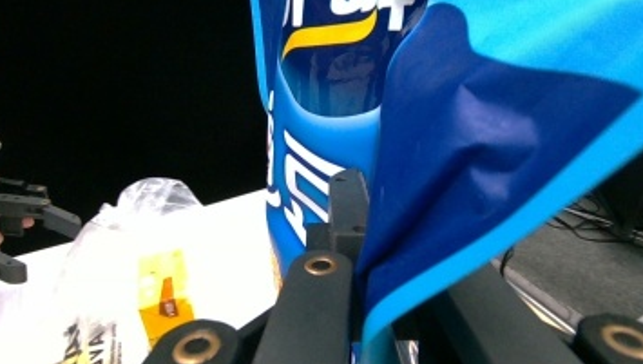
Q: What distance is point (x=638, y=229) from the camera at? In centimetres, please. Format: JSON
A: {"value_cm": 159.7}
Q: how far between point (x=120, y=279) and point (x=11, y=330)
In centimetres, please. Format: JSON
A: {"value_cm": 12.5}
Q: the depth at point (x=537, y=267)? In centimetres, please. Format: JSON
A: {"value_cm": 144.5}
